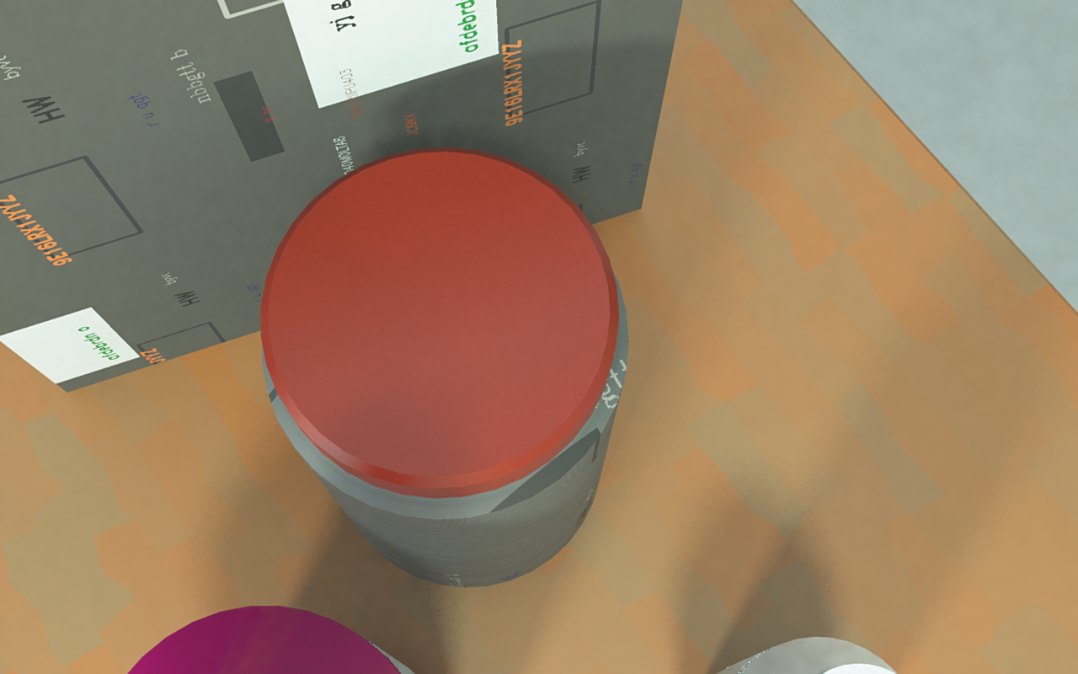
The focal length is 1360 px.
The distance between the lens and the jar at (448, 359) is 0.28 metres.
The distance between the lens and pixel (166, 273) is 0.37 metres.
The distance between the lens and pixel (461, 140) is 0.35 metres.
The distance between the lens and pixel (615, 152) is 0.39 metres.
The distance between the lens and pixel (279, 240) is 0.37 metres.
